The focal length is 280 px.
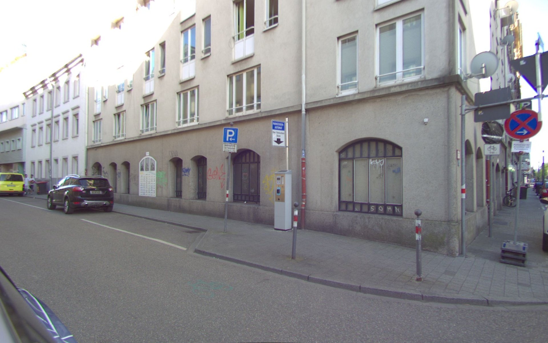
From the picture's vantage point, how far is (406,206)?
6.49 meters

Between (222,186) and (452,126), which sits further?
(222,186)

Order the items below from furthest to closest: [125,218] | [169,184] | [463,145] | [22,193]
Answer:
[22,193] > [169,184] > [125,218] > [463,145]

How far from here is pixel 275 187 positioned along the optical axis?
8.88 m

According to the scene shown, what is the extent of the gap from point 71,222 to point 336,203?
29.7 ft

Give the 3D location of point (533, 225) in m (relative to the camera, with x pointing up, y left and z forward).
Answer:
(-1.88, -9.32, 10.05)

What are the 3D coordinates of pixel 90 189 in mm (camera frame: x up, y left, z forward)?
(-804, 7823, 12451)

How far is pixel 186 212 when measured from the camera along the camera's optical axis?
39.1ft

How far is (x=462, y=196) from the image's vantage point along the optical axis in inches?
238

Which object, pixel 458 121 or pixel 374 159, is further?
pixel 374 159

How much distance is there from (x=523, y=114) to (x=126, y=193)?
17351 mm

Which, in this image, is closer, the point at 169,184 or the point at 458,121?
the point at 458,121

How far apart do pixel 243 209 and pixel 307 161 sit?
299 cm

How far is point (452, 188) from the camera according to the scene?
5.94 meters

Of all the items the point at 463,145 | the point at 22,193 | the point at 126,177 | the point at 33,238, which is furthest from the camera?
the point at 22,193

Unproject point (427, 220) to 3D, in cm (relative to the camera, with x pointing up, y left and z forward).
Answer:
(-105, -340, 612)

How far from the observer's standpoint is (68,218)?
10.9 metres

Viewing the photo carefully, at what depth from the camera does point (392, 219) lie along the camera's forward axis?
666 centimetres

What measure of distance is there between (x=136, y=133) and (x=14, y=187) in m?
15.8

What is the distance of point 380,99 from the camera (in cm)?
694

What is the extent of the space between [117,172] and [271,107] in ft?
38.6

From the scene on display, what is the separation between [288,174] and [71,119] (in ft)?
69.5

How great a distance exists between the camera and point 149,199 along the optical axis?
13915mm
